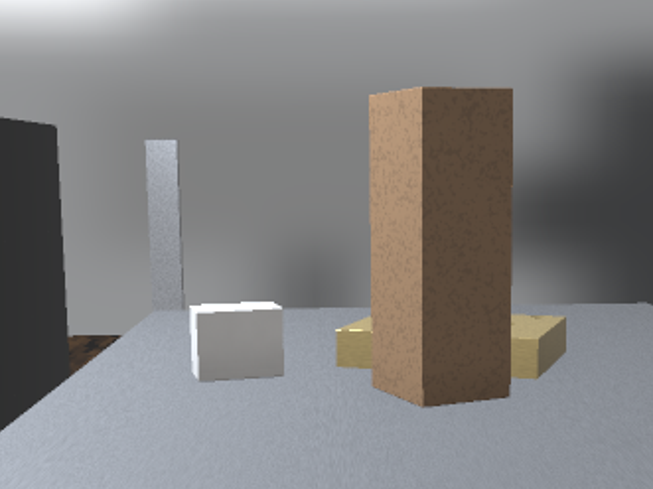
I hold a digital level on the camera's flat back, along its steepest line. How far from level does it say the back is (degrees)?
Roughly 86 deg.
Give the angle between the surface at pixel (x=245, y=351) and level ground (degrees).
Roughly 90 deg.
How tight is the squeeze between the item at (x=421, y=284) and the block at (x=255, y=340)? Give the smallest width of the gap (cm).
Roughly 9.8 cm.
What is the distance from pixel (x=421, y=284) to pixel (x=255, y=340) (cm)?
Roughly 20.6 cm.
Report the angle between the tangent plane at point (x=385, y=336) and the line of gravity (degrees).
Roughly 0 deg.
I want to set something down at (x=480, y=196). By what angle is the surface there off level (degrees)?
Roughly 90 deg.
